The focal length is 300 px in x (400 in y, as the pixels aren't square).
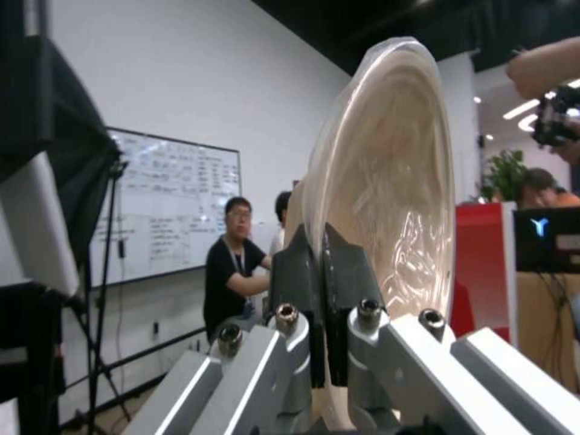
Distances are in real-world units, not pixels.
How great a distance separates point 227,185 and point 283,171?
96.5 centimetres

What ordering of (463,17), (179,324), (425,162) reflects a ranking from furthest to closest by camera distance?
(463,17) > (179,324) > (425,162)

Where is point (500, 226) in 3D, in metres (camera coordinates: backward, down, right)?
(-0.371, 0.007, 0.269)

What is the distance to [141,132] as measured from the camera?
95.64 inches

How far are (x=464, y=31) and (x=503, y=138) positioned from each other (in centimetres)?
154.8

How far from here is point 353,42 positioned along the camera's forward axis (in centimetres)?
514.5

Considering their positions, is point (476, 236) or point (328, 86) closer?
point (476, 236)

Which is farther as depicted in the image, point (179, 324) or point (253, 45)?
point (253, 45)

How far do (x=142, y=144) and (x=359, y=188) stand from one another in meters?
2.605

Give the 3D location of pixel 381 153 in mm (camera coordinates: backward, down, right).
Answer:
(-194, -33, 61)

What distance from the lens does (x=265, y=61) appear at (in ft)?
12.155

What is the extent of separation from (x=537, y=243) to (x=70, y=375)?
9.740 ft

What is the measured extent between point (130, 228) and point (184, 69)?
1289mm

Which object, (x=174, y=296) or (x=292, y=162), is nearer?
(x=174, y=296)

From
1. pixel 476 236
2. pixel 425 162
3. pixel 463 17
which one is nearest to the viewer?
pixel 425 162

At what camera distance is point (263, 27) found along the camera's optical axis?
371.7 cm

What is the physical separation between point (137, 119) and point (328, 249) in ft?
9.087

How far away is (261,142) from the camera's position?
356.2 cm

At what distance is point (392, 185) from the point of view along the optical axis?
0.667 feet

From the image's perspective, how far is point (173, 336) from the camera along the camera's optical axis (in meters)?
2.763

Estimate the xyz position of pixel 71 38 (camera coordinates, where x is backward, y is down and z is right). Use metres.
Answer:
(-2.154, -1.008, -1.617)

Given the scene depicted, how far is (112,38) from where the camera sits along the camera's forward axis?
2.369m

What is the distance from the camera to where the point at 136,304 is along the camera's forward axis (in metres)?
2.491
